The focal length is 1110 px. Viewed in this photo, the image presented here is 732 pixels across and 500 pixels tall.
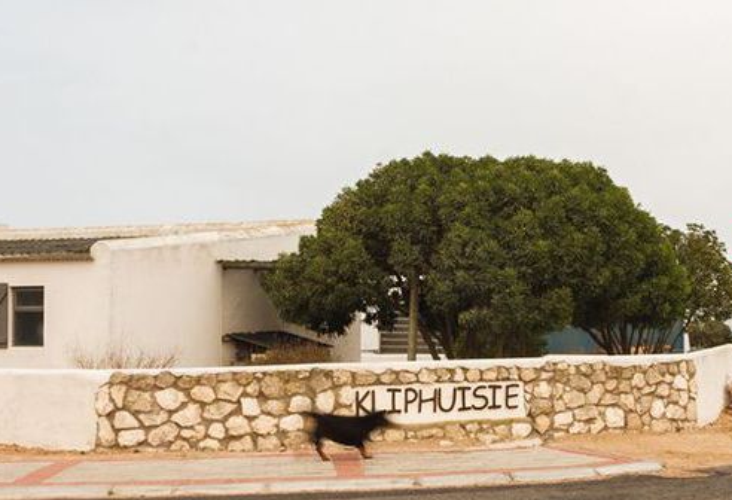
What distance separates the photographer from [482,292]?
22483mm

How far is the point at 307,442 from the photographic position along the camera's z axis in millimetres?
14014

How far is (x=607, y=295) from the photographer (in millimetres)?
24140

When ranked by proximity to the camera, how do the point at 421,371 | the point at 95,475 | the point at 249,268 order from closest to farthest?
the point at 95,475 → the point at 421,371 → the point at 249,268

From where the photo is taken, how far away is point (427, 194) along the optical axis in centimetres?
2395

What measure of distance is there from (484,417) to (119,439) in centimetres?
455

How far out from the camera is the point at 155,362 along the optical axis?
22.9 m

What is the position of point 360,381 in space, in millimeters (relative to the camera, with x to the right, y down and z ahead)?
(-60, 1659, 14138)

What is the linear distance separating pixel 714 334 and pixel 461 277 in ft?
101

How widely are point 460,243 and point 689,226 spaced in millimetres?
17308

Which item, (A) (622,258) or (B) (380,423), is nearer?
(B) (380,423)

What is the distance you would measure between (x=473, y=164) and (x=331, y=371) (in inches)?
472

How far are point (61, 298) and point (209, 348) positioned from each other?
3.92 metres

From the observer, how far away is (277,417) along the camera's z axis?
14.0 meters

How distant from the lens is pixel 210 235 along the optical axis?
26.4 m

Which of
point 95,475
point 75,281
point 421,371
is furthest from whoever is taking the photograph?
point 75,281

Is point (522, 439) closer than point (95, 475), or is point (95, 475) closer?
point (95, 475)

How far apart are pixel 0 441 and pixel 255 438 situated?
3157 millimetres

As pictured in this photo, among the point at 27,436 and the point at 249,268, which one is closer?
the point at 27,436

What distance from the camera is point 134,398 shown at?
13874mm

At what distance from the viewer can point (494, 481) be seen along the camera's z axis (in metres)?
11.4

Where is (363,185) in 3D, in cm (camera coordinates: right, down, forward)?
(-5, -146, 2520)

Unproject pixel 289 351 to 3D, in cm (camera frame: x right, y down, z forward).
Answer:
(-168, 225, 2488)
